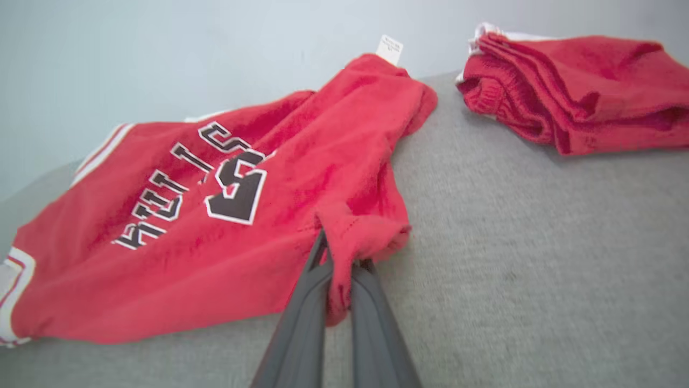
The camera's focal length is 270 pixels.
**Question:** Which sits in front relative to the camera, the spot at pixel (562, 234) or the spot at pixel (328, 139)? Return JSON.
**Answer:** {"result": "spot at pixel (562, 234)"}

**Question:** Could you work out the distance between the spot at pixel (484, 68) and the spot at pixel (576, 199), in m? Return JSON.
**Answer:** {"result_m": 0.130}

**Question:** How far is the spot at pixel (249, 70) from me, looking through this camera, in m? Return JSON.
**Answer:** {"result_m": 0.589}

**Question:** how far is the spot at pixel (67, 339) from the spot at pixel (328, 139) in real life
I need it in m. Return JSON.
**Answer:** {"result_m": 0.236}

